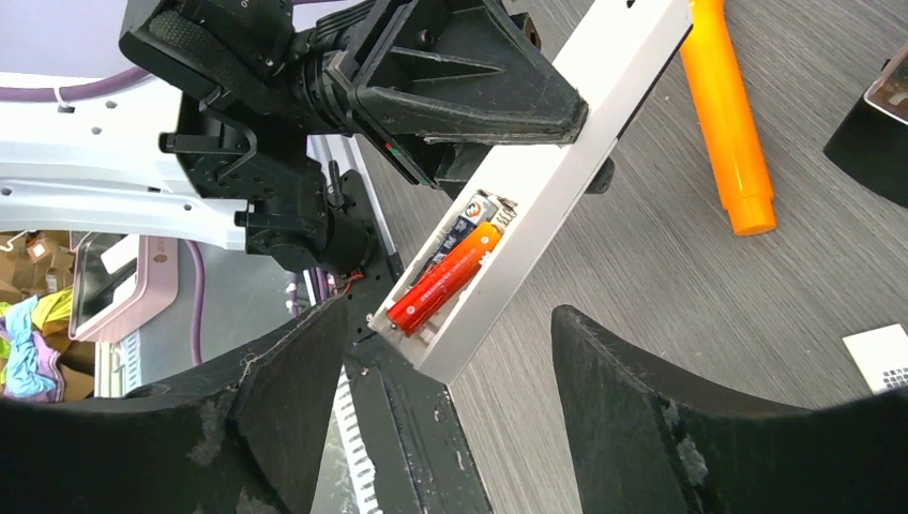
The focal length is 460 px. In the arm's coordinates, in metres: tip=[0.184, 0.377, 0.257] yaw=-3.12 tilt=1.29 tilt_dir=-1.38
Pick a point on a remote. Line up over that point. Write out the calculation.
Remote: pixel (557, 171)
Where the gripper would land: (447, 310)
Error right in the image ≈ 0.040 m
Error up in the image ≈ 0.038 m
Image right, in the arm's axes = (cos(yaw), sin(yaw)) = (cos(-3.12), sin(-3.12)) = (-1.000, -0.022)
Image up, in the arm's axes = (-sin(yaw), cos(yaw)) = (0.022, -1.000)
Move = error right × image right + error up × image up = 0.040 × (-1.000, -0.022) + 0.038 × (0.022, -1.000) = (-0.039, -0.039) m
New position = tip + move = (0.184, 0.377) + (-0.039, -0.039) = (0.145, 0.338) m
Length of the move = √((-0.039)² + (-0.039)²) = 0.055 m
Lined up before moving (within 0.02 m)? 0.055 ≥ 0.02, so no
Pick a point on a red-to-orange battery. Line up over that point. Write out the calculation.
Red-to-orange battery: pixel (444, 276)
Where the gripper would land: (447, 310)
Error right in the image ≈ 0.006 m
Error up in the image ≈ 0.006 m
Image right, in the arm's axes = (cos(yaw), sin(yaw)) = (cos(-3.12), sin(-3.12)) = (-1.000, -0.022)
Image up, in the arm's axes = (-sin(yaw), cos(yaw)) = (0.022, -1.000)
Move = error right × image right + error up × image up = 0.006 × (-1.000, -0.022) + 0.006 × (0.022, -1.000) = (-0.006, -0.006) m
New position = tip + move = (0.184, 0.377) + (-0.006, -0.006) = (0.178, 0.371) m
Length of the move = √((-0.006)² + (-0.006)²) = 0.008 m
Lined up before moving (within 0.02 m)? 0.008 < 0.02, so yes
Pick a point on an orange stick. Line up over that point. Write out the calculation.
Orange stick: pixel (730, 118)
Where the gripper would land: (447, 310)
Error right in the image ≈ 0.109 m
Error up in the image ≈ 0.170 m
Image right, in the arm's axes = (cos(yaw), sin(yaw)) = (cos(-3.12), sin(-3.12)) = (-1.000, -0.022)
Image up, in the arm's axes = (-sin(yaw), cos(yaw)) = (0.022, -1.000)
Move = error right × image right + error up × image up = 0.109 × (-1.000, -0.022) + 0.170 × (0.022, -1.000) = (-0.105, -0.172) m
New position = tip + move = (0.184, 0.377) + (-0.105, -0.172) = (0.079, 0.205) m
Length of the move = √((-0.105)² + (-0.172)²) = 0.202 m
Lined up before moving (within 0.02 m)? 0.202 ≥ 0.02, so no
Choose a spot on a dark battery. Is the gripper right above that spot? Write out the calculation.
Dark battery: pixel (463, 226)
Where the gripper would land: (447, 310)
Error right in the image ≈ 0.009 m
Error up in the image ≈ 0.026 m
Image right, in the arm's axes = (cos(yaw), sin(yaw)) = (cos(-3.12), sin(-3.12)) = (-1.000, -0.022)
Image up, in the arm's axes = (-sin(yaw), cos(yaw)) = (0.022, -1.000)
Move = error right × image right + error up × image up = 0.009 × (-1.000, -0.022) + 0.026 × (0.022, -1.000) = (-0.008, -0.026) m
New position = tip + move = (0.184, 0.377) + (-0.008, -0.026) = (0.176, 0.351) m
Length of the move = √((-0.008)² + (-0.026)²) = 0.027 m
Lined up (within 0.02 m)? 0.027 ≥ 0.02, so no
